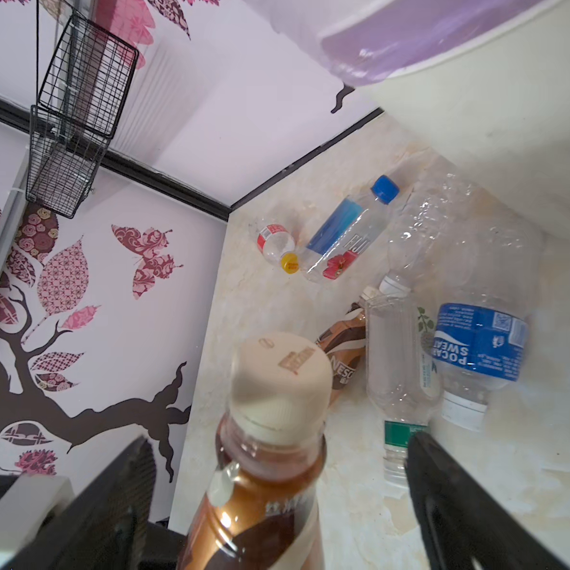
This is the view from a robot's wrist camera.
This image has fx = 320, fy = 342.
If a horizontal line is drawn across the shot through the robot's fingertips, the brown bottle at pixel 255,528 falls below it.
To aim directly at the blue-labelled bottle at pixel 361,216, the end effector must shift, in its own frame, down.
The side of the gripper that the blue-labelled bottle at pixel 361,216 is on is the right.
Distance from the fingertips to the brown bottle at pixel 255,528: 3.1 centimetres.
